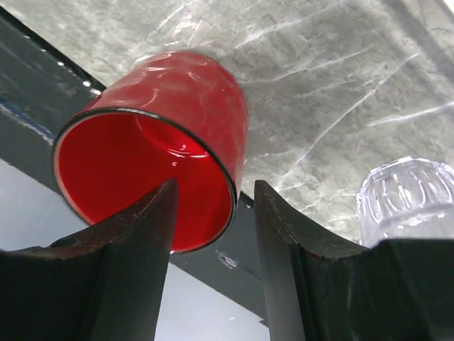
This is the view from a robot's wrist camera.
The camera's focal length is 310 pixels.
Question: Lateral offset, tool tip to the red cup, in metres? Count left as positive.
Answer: 0.016

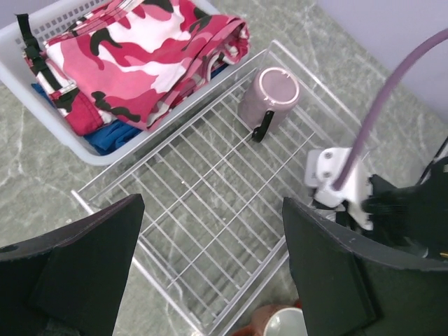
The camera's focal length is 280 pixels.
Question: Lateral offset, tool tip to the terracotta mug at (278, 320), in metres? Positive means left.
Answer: -0.082

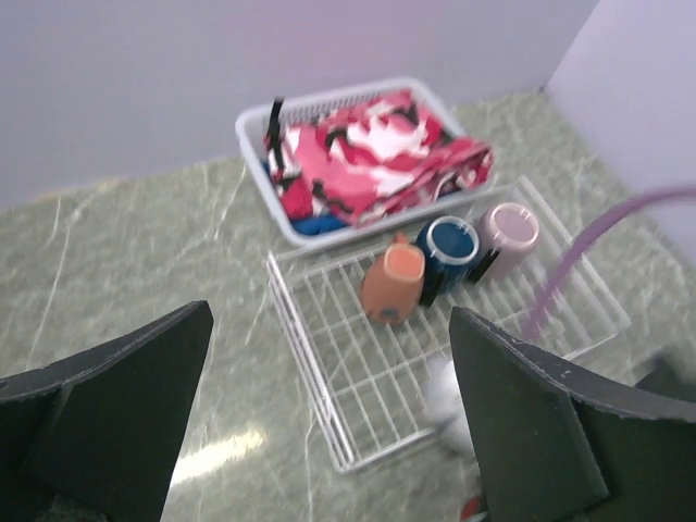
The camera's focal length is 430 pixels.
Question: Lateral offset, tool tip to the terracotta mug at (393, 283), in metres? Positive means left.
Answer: -0.059

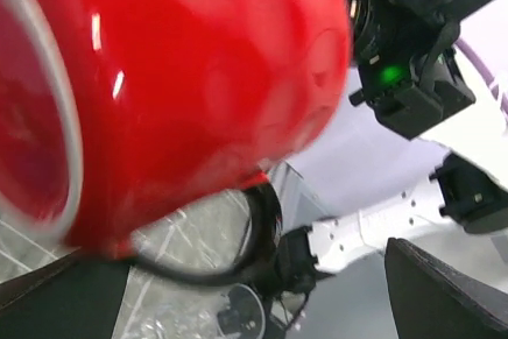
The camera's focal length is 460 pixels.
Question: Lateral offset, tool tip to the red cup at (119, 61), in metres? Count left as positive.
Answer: 0.021

